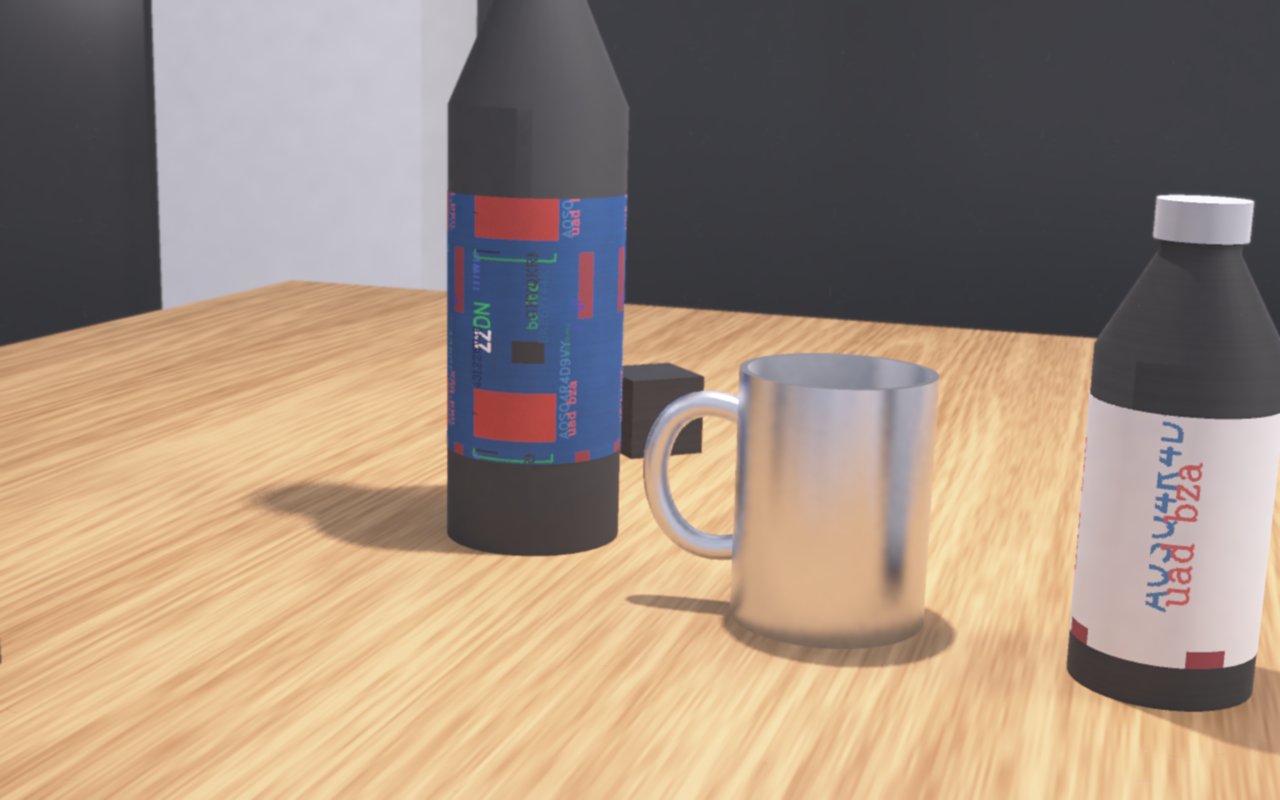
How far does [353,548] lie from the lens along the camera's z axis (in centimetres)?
67.6

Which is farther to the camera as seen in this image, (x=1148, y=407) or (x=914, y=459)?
(x=914, y=459)

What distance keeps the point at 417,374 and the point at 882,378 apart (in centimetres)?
49.9

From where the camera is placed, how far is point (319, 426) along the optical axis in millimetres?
899

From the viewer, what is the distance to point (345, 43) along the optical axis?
2984mm

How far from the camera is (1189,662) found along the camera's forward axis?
0.522 metres

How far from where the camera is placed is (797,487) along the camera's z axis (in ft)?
1.856

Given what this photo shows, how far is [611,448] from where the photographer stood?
684 millimetres

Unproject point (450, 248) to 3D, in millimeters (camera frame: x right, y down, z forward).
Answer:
(-79, -64, 669)

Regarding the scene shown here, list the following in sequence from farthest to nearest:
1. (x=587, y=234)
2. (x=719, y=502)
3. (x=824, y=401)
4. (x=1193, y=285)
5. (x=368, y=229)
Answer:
(x=368, y=229), (x=719, y=502), (x=587, y=234), (x=824, y=401), (x=1193, y=285)

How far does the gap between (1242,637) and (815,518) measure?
0.147 metres

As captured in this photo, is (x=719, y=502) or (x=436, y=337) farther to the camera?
(x=436, y=337)

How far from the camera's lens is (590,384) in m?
0.666

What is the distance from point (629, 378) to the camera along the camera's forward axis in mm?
840

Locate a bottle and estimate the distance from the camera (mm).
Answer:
[1179,473], 510 mm

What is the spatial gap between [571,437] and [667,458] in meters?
0.067

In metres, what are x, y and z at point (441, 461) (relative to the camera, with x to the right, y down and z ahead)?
(-0.103, 0.032, 0.827)

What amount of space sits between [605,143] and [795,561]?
193mm
